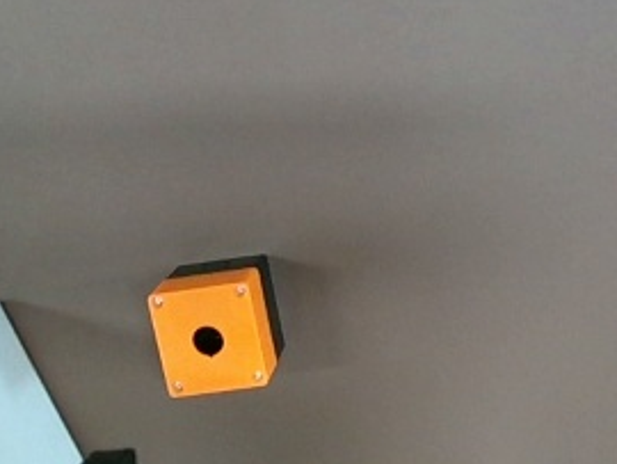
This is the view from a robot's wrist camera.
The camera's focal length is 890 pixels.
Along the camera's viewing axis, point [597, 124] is 61.7cm out.
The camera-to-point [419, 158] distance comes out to 64.8cm.
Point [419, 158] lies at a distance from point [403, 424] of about 21.4cm.
